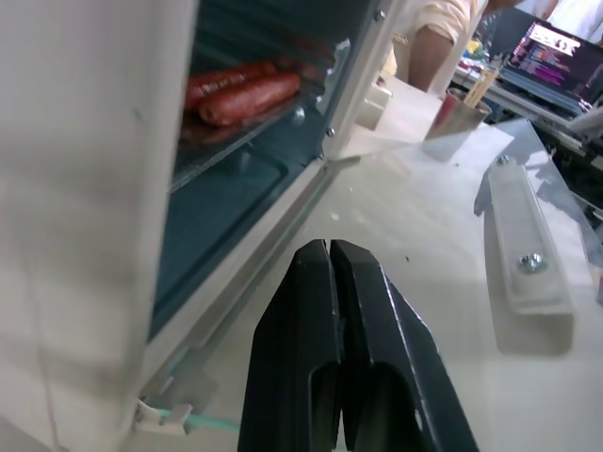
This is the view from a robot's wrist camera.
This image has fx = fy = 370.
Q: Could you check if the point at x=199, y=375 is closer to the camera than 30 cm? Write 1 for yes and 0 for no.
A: 1
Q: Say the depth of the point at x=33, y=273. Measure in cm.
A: Maybe 7.6 cm.
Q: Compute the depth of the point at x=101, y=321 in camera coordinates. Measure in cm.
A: I'd say 8.2 cm.
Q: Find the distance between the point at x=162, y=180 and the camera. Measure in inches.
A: The depth is 2.5 in.
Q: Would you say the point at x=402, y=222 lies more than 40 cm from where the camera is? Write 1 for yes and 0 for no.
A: 0
